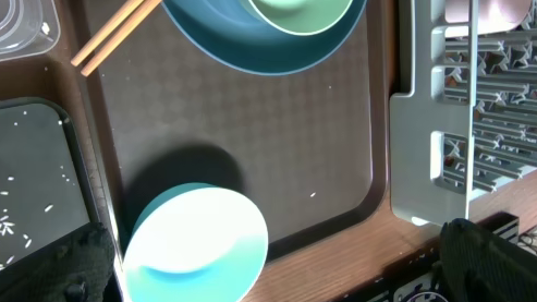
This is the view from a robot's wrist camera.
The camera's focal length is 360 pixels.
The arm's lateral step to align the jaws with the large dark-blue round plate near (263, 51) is 1.0 cm to the left.
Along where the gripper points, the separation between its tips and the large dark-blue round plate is 24.0 cm.
